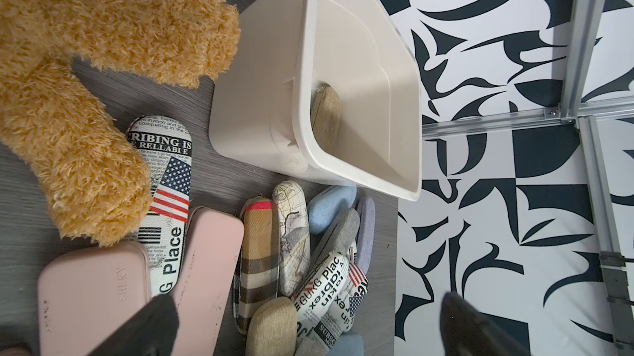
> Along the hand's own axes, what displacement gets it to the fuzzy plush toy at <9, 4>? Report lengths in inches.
left: 6.5in, up: 3.5in, forward: 4.4in
